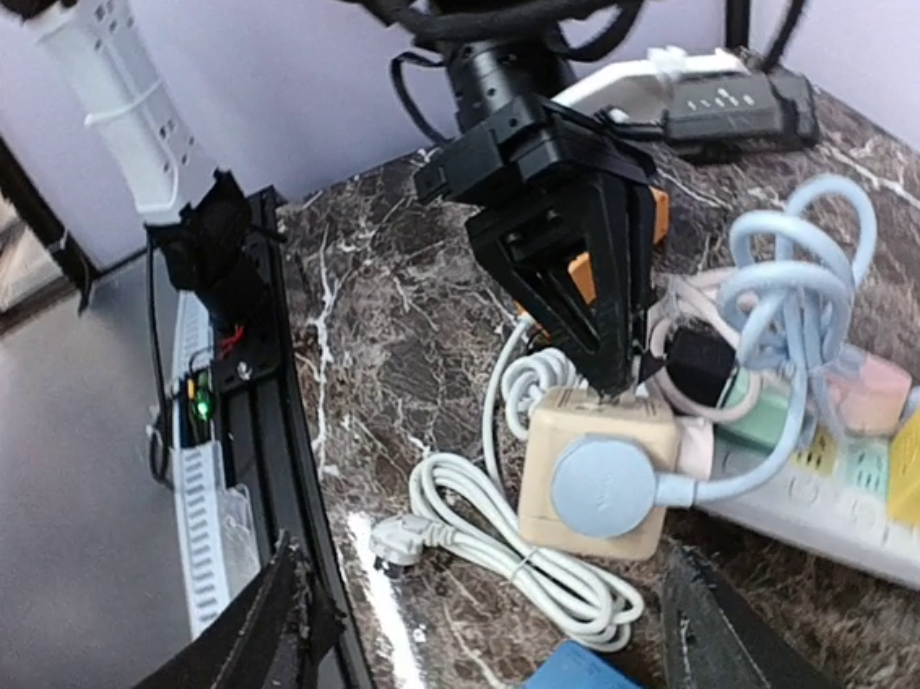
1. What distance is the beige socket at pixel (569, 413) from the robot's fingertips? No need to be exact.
110 millimetres
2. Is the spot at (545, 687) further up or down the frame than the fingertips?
down
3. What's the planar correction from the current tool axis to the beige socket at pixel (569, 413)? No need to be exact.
23 millimetres right, 37 millimetres down
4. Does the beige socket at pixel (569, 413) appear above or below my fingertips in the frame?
above
